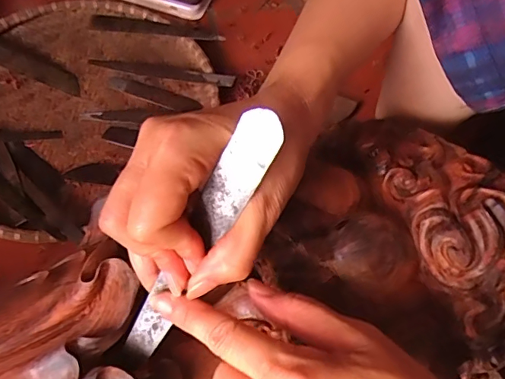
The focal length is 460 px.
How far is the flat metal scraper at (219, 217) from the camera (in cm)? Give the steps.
Endpoints: (271, 111), (143, 358)
Real span ≈ 13.5 cm
Apparent span = √((271 - 143)² + (358 - 111)²) = 278 px
Distance from the camera = focal length × real span / apparent span = 460 × 13.5 / 278 = 22.3 cm
